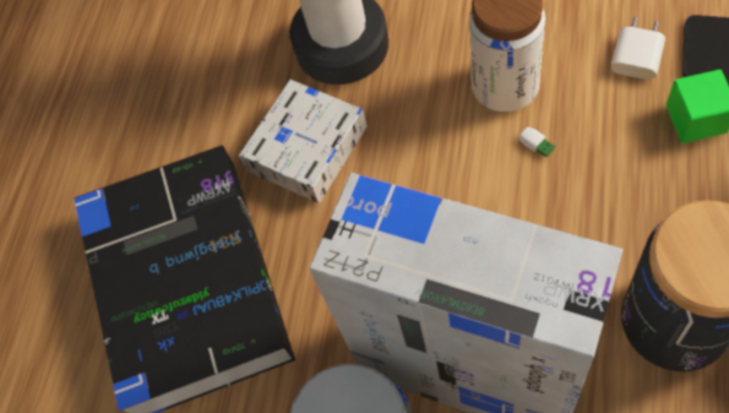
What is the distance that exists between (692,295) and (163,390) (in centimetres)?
38.4

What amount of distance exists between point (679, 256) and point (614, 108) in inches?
9.41

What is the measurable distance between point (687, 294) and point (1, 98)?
0.647m

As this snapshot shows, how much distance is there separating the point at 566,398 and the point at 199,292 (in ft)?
1.004

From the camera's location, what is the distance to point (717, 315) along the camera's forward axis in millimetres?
533

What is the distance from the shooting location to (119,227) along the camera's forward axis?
0.722 m

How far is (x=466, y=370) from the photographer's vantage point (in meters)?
0.546

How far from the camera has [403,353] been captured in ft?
1.851

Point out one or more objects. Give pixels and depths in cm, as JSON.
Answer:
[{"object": "jar", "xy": [506, 43], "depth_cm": 67.3}, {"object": "box", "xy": [466, 302], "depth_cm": 45.4}]

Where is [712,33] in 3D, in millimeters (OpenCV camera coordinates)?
(312, -155, 761)

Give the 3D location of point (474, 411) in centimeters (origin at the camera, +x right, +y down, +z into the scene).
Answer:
(8.2, 15.2, 64.0)

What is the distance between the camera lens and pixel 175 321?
67.8 cm

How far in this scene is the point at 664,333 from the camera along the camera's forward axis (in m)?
0.584

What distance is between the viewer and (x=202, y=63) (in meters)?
0.830

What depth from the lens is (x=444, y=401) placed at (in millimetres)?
648
